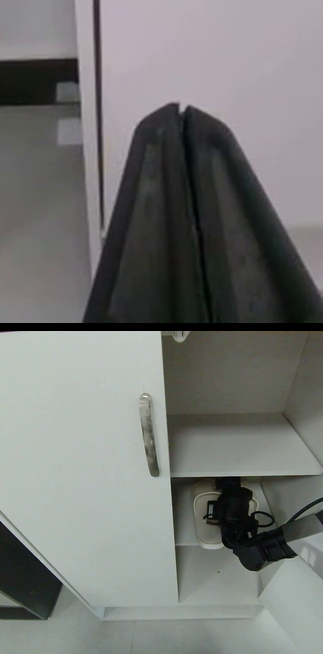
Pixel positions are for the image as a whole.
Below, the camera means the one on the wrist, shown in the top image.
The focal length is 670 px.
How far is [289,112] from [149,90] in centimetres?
9.5

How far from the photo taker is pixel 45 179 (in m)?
0.723

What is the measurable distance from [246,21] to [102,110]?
0.107 metres

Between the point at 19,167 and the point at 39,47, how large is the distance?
5.24 inches

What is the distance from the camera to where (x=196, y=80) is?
1.316 ft

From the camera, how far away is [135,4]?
1.152 feet

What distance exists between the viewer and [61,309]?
0.636 m

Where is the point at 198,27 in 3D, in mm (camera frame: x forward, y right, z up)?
(368, 20, 74)

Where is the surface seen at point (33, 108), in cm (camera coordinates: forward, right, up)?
(78.0, -15.2, 6.3)

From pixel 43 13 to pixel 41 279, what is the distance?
0.888ft

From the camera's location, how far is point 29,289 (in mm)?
646

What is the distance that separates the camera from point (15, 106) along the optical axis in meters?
0.778

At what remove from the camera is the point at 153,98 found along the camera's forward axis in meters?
0.411

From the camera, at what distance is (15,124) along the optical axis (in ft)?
2.509

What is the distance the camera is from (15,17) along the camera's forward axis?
0.679 metres

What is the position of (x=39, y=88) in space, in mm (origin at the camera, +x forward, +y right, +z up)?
(763, -142, 85)
